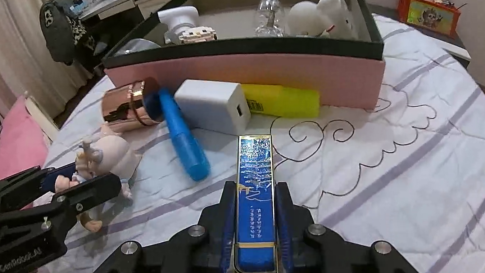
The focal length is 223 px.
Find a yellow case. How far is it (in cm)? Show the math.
Pixel: (284, 103)
Edges: (278, 117), (281, 85)
Size in pixels = sqrt((281 - 278)**2 + (117 - 85)**2) = 32 px
True size ~ 2.4 cm
Distance from the camera = focal length * true size / size in pixels = 223 * 2.4 / 32 = 16.7 cm
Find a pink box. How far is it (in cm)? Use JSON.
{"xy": [244, 67], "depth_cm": 16.3}
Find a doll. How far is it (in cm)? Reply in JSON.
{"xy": [111, 153], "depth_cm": 13.3}
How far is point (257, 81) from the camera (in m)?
0.169
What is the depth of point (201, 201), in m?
0.140
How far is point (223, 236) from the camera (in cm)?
7.5
